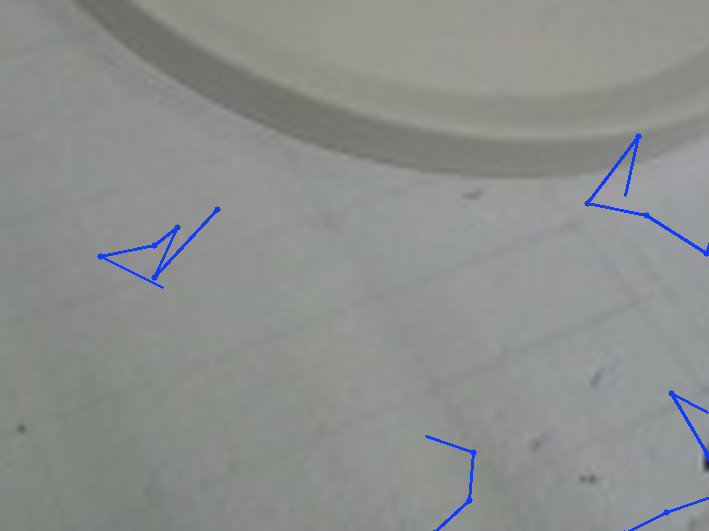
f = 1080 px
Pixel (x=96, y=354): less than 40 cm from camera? Yes
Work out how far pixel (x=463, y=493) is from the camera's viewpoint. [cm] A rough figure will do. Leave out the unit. 19
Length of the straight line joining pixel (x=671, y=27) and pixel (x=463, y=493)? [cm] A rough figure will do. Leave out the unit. 12
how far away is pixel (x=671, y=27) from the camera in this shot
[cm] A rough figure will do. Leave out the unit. 25
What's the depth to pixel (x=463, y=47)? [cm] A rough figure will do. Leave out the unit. 23
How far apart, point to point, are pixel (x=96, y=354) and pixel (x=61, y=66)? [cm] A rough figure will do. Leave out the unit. 7
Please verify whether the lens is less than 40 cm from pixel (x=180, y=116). Yes
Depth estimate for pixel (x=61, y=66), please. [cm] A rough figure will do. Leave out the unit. 21
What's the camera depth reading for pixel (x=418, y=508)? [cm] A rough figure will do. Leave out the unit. 19
